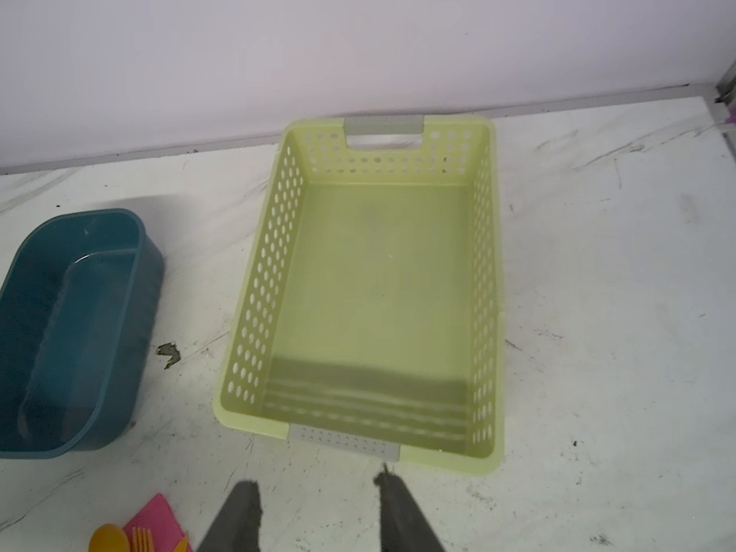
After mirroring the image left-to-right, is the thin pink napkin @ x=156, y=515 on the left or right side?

Right.

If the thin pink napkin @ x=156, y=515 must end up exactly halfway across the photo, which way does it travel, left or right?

Right.

